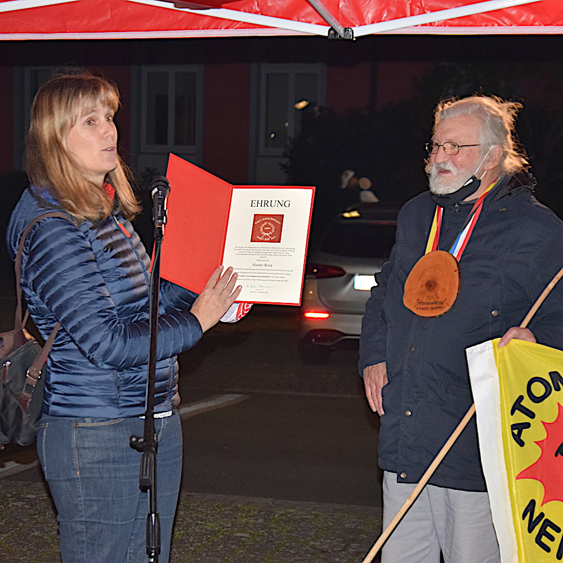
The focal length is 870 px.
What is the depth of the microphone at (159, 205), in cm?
267.8
